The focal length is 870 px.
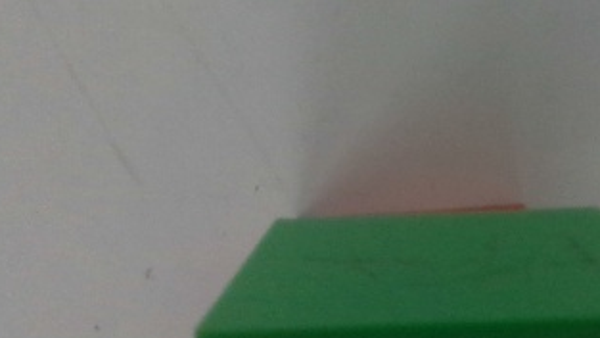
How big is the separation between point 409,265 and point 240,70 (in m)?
0.065

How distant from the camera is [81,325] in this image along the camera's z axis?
0.194 meters

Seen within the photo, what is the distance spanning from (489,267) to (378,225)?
42 mm

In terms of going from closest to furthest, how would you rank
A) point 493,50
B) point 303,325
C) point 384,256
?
point 303,325 → point 384,256 → point 493,50

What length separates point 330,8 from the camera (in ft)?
0.583

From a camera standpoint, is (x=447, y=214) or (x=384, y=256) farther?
(x=447, y=214)

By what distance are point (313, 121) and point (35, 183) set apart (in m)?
0.059

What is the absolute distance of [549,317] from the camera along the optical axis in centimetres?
10.1

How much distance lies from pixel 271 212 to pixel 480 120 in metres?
0.048

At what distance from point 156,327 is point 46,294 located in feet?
0.077

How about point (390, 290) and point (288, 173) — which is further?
point (288, 173)

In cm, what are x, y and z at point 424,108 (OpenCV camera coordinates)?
(2.6, -1.3, 17.8)

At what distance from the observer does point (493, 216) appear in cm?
17.6

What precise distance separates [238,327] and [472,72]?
0.093 m

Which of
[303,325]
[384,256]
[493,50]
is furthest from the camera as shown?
[493,50]

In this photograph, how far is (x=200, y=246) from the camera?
18.8 centimetres

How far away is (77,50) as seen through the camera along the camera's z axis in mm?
186

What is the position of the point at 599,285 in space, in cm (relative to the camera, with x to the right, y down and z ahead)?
(4.1, 1.6, 11.6)

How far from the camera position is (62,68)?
187 millimetres

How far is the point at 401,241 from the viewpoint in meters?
0.157

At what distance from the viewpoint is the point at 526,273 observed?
0.415ft

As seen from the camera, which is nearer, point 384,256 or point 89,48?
point 384,256

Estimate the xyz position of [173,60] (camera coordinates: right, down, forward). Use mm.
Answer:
(-25, -22, 183)
